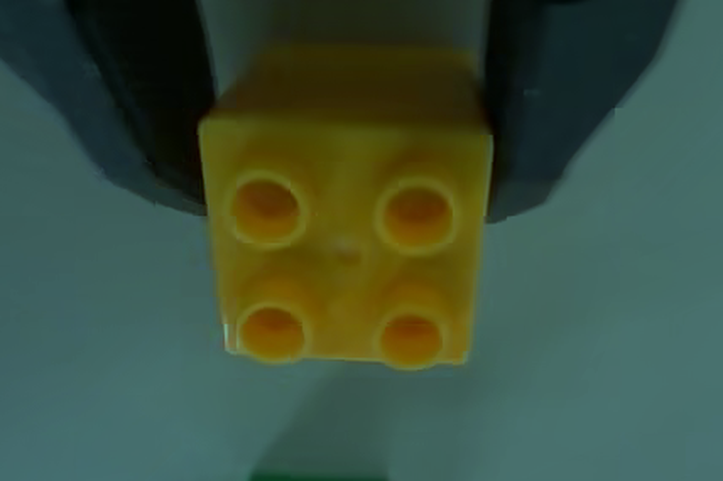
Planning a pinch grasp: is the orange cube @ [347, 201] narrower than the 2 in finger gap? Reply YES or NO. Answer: YES
